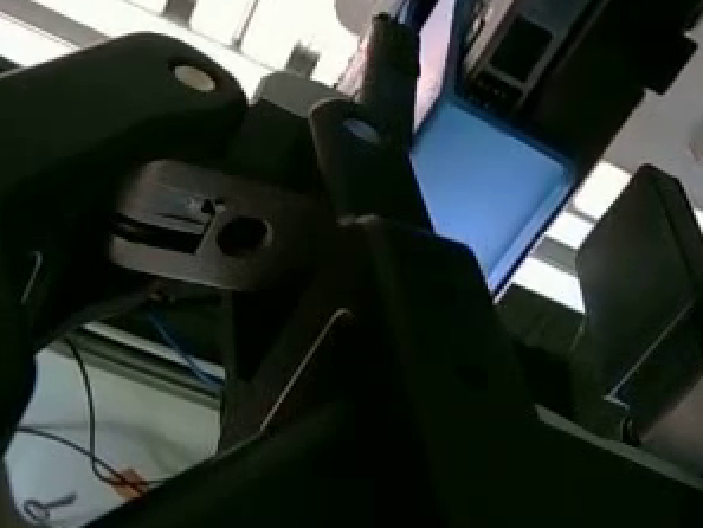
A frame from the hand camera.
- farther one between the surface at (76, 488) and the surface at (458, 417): The surface at (76, 488).
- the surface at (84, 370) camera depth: 128.9cm.
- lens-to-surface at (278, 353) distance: 10.5cm.
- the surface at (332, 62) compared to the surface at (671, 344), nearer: The surface at (671, 344).
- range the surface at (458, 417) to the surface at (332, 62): 22.6cm.
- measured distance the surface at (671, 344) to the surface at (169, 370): 119.1cm.
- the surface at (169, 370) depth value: 127.1cm.
